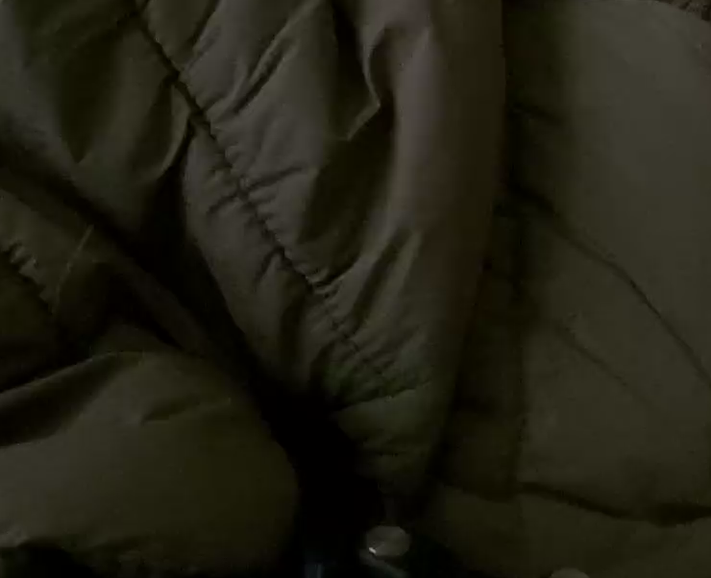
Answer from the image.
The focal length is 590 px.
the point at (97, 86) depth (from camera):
108 mm
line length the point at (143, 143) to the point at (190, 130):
10 mm
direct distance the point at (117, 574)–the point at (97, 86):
92 mm
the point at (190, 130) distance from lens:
111 mm
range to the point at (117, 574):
66 mm
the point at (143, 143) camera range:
110 mm
